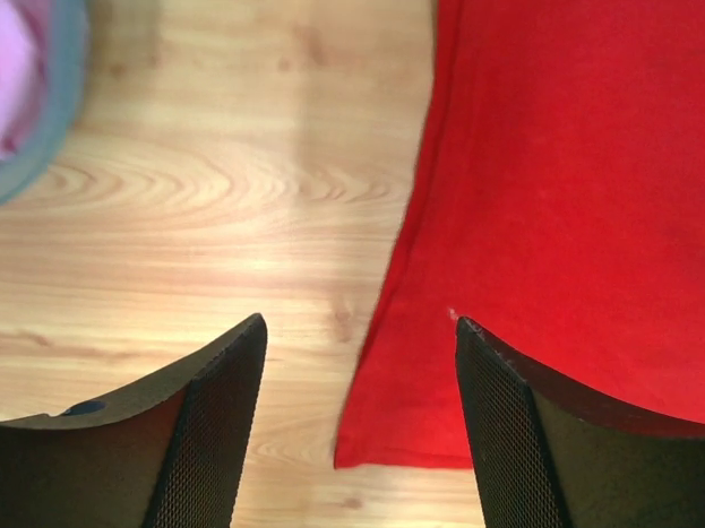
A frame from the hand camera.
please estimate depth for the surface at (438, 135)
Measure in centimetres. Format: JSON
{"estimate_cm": 27.6}

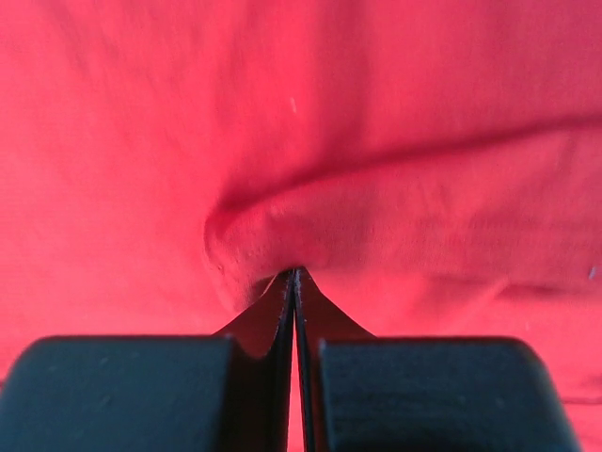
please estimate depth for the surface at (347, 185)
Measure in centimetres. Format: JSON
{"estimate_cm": 13.2}

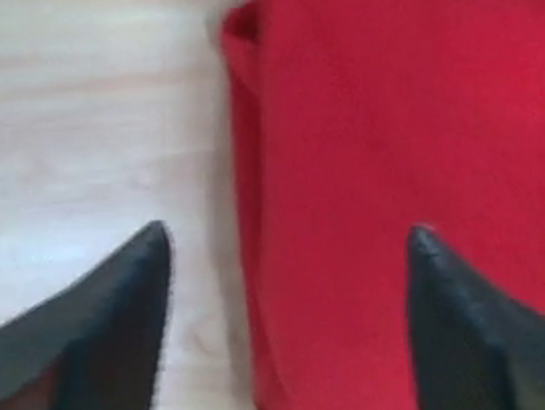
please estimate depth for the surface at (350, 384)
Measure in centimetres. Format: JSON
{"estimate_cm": 30.9}

